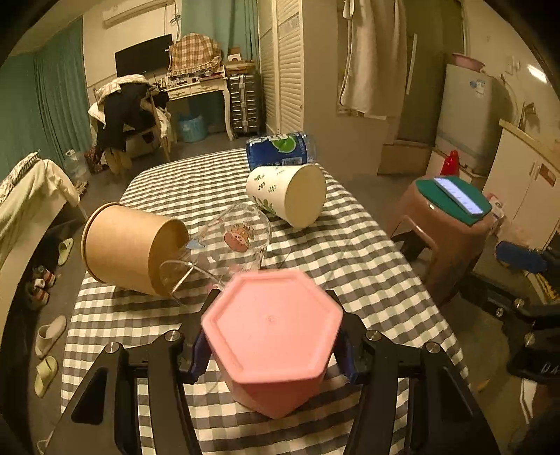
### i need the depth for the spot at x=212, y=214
It's 28.2cm away.

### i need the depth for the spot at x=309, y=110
It's 103.3cm away.

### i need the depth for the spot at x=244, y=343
It's 6.9cm away.

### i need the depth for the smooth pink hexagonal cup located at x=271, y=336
It's 7.1cm away.

